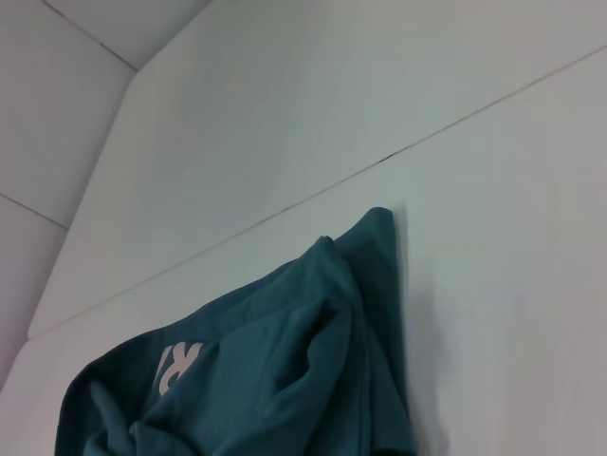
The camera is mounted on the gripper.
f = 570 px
Question: Estimate the true distance between the surface at (397, 129) and the surface at (119, 75).
(1) 18.3 inches
(2) 33.2 inches
Answer: 2

Question: Estimate the true distance between the surface at (436, 418) and the surface at (87, 56).
(1) 39.9 inches
(2) 10.1 inches
(3) 79.3 inches
(4) 20.1 inches
Answer: 1

Question: Estimate the true distance between the surface at (37, 256) and the surface at (574, 439).
(1) 68.6 inches
(2) 253.5 inches
(3) 131.9 inches
(4) 35.7 inches
Answer: 4

Question: Let me know the depth of the surface at (574, 439).
(1) 19.1 inches
(2) 27.1 inches
(3) 13.4 inches
(4) 9.4 inches
Answer: 4

Question: What depth does the camera see the surface at (119, 75) at?
(1) 44.3 inches
(2) 27.8 inches
Answer: 1

Question: If I'm looking through this camera, how far away is the surface at (133, 269)?
(1) 12.6 inches
(2) 27.1 inches
Answer: 2

Question: Range to the surface at (37, 256)?
(1) 72.3 inches
(2) 37.6 inches
Answer: 2

